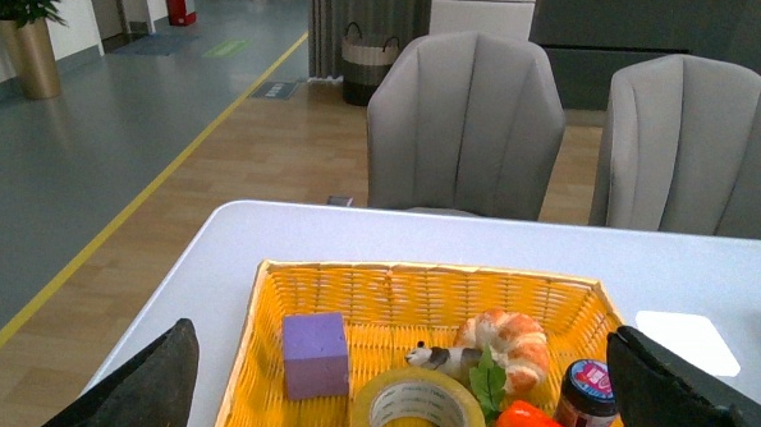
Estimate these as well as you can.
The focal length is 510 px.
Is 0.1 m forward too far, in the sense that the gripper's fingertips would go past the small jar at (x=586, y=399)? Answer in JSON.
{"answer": false}
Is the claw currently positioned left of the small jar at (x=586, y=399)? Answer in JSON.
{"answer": true}
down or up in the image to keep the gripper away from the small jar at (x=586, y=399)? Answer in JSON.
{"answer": "up"}
